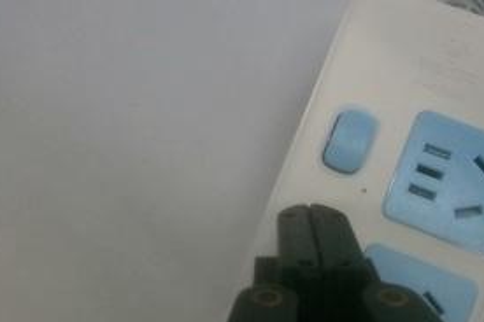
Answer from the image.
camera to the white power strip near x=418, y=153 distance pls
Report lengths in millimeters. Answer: 113 millimeters
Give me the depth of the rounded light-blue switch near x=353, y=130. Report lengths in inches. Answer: 4.5 inches
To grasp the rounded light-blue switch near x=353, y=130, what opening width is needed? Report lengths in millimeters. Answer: 12 millimeters
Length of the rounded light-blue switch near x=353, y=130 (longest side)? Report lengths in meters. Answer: 0.019 meters
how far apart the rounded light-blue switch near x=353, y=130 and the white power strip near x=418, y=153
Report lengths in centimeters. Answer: 2.0 centimeters
